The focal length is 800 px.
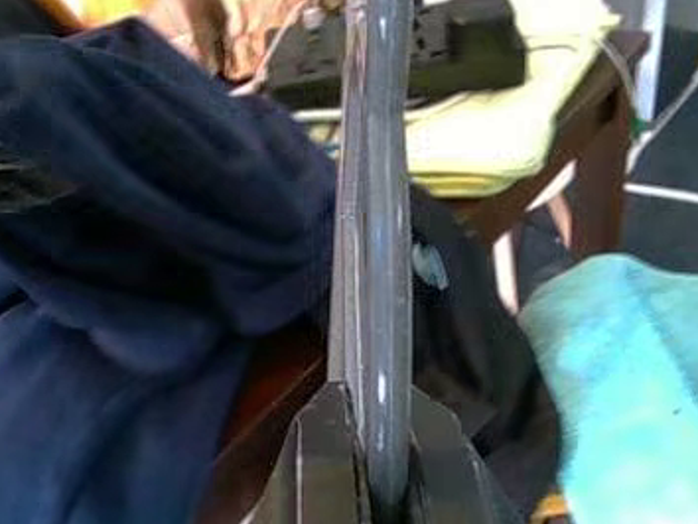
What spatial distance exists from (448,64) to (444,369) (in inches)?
11.46

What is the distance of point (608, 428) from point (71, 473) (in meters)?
0.287

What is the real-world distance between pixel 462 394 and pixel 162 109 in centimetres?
21.9

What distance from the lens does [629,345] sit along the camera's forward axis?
0.493 meters

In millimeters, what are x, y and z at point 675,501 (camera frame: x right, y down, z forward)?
(170, 126, 424)

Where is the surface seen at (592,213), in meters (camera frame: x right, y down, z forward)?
(0.242, -0.048, 0.821)

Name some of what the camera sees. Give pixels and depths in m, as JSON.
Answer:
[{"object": "navy garment", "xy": [46, 288], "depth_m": 0.358}]

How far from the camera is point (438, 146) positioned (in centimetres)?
60.8

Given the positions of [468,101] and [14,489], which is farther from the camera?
[468,101]

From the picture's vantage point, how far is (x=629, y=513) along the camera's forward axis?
0.426 metres

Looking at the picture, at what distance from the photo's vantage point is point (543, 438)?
17.33 inches

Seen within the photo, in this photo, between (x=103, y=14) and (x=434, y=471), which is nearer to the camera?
(x=434, y=471)

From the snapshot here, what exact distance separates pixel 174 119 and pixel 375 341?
10.31 inches

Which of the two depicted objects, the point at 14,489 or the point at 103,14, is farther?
the point at 103,14

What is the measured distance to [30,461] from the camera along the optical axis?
1.160 feet

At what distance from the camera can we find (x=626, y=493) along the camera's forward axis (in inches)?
16.96

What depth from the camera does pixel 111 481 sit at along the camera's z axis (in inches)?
13.75

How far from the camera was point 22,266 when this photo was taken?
34.9cm
